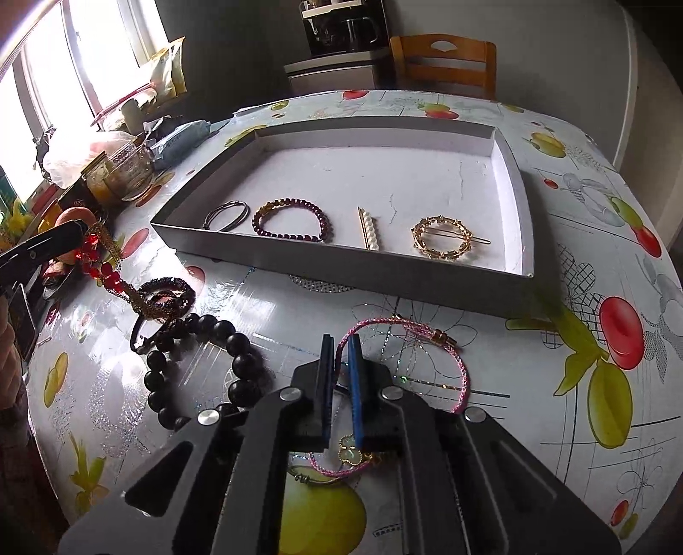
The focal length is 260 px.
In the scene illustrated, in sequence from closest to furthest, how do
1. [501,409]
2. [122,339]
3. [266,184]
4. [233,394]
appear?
[501,409], [233,394], [122,339], [266,184]

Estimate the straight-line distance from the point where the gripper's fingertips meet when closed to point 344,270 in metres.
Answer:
0.045

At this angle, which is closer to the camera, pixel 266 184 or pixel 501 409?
pixel 501 409

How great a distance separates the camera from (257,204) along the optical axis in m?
0.237

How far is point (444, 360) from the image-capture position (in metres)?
0.120

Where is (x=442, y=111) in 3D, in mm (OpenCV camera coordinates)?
(164, -265, 328)

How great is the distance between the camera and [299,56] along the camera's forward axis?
1.058 m

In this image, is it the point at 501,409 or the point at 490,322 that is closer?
the point at 501,409

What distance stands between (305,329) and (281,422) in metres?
0.081

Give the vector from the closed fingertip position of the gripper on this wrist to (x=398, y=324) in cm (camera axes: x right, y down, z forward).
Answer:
(3.1, -1.2, 0.9)

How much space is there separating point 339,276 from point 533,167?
25.0 cm

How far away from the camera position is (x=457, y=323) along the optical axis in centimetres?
13.0

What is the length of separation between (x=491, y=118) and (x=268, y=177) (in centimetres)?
34.3

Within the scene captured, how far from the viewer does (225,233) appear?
6.19 inches

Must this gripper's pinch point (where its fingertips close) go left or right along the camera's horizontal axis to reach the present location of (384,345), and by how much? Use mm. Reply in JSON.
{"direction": "right", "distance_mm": 23}

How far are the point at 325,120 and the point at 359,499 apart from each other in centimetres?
33.1

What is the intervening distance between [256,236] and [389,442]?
0.126 metres

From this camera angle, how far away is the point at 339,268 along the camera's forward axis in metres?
0.144

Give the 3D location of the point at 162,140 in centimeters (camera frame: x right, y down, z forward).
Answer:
(-40.3, -32.0, 43.7)

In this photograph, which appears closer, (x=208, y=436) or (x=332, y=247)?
(x=208, y=436)

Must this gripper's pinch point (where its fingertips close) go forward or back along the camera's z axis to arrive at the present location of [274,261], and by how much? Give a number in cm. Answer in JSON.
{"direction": "forward", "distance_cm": 3.5}

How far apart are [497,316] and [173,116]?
1.175 m

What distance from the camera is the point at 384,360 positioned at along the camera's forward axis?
12.7 centimetres

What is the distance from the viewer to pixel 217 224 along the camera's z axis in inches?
9.11

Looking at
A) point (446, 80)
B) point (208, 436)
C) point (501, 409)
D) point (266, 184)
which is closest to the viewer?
point (208, 436)

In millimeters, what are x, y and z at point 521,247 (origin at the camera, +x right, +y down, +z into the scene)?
(104, -18, 122)

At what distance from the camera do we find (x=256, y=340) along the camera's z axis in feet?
0.488
